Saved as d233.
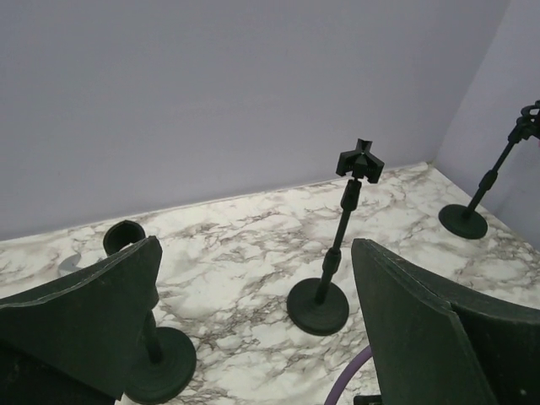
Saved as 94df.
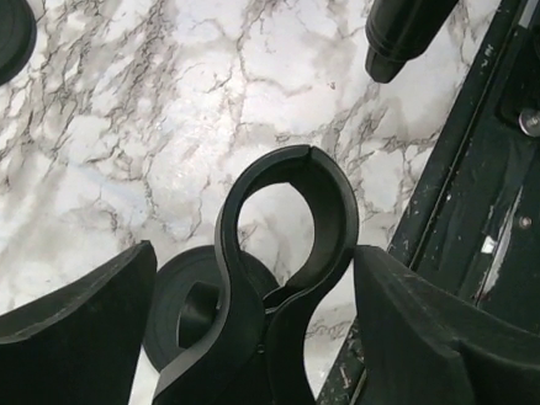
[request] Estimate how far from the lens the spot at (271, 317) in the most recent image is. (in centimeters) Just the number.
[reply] 15
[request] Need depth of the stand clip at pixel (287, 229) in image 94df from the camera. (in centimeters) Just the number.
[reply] 39
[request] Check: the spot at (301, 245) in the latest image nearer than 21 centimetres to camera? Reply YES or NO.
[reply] NO
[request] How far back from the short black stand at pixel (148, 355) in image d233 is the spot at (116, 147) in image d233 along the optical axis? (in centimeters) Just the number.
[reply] 14
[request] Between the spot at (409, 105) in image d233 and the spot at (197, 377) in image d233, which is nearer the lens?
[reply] spot at (197, 377) in image d233
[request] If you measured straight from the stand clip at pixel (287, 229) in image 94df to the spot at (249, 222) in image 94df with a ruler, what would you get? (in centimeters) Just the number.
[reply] 3
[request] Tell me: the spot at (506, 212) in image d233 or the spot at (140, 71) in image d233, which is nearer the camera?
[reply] spot at (140, 71) in image d233
